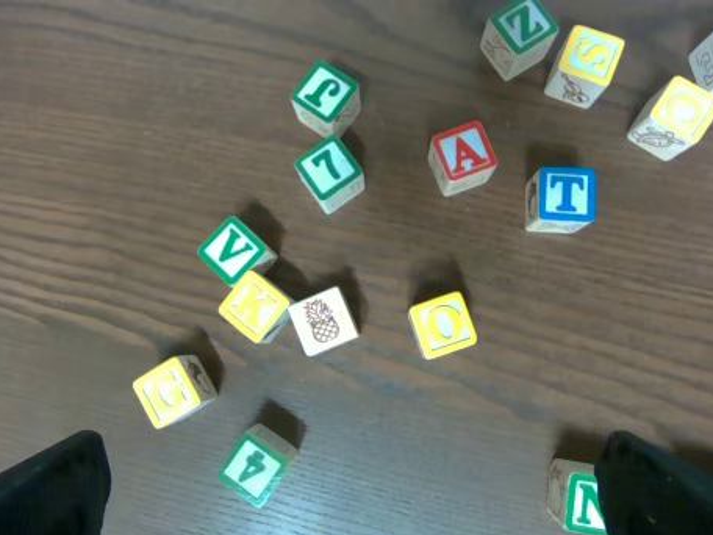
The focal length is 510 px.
- can u tell if the blank yellow cube at x=175, y=390 is left or right of gripper
- Left
- can u tell if the yellow-faced cube at x=440, y=318 is left or right of gripper
- Right
- can u tell if the yellow block at x=591, y=47 is left or right of gripper
- Right
- Measured only along the gripper's pointing direction, how far away from the fingertips is the yellow block at x=591, y=47 in inches? No need to be exact.
- About 10 in
